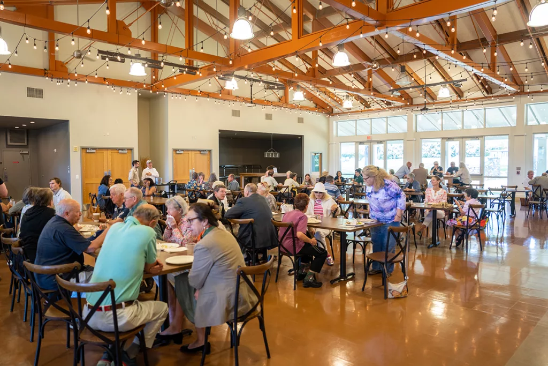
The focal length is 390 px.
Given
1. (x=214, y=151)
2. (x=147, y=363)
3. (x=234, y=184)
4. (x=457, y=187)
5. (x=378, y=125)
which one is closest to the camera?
(x=147, y=363)

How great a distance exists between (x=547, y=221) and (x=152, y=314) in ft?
34.3

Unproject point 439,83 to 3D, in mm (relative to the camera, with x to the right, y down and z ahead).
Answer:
(4791, -2864, 11211)

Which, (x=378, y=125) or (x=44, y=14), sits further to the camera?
(x=378, y=125)

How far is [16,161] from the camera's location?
523 inches

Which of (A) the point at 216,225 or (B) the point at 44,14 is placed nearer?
(A) the point at 216,225

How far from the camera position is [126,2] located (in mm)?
12055

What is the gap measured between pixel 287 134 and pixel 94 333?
614 inches

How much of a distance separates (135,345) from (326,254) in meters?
2.57

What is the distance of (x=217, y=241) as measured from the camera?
2664mm

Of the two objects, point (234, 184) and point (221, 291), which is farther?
point (234, 184)

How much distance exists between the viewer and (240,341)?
3.24m

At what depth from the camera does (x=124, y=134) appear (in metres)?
12.4

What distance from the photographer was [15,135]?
1327 centimetres

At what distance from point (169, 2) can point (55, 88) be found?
19.4 ft

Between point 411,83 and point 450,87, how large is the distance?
1.73m

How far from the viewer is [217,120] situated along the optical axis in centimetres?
1477

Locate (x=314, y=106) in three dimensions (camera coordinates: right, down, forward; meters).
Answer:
(1.94, -3.64, 18.56)

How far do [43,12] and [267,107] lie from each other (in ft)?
28.3

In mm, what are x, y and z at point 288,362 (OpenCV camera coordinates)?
(106, 1334, 2885)

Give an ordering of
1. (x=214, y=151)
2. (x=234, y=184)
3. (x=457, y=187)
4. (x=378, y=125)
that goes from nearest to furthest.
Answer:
(x=234, y=184), (x=457, y=187), (x=214, y=151), (x=378, y=125)

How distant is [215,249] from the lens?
2.64 meters

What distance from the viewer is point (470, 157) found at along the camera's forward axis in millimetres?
15250
